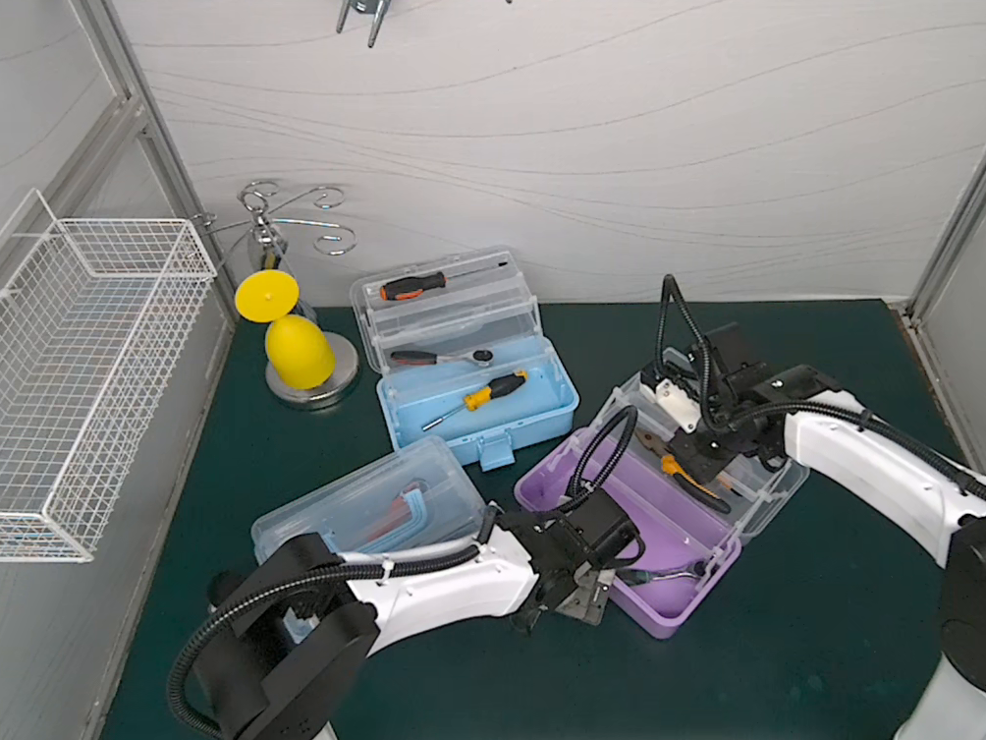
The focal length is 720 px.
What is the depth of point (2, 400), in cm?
69.1
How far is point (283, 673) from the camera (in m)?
0.449
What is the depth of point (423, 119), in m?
0.989
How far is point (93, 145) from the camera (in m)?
0.866
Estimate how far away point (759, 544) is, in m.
0.932
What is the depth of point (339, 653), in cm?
44.4
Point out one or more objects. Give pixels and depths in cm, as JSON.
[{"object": "orange black screwdriver in lid", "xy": [398, 290], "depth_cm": 105.9}, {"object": "yellow cone on metal stand", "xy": [305, 364], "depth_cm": 96.8}, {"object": "white wire basket", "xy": [20, 418], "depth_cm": 69.8}, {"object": "wire hook rack", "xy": [269, 223], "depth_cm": 92.0}]
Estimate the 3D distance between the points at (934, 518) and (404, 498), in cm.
57.1
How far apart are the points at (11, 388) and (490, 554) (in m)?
0.511
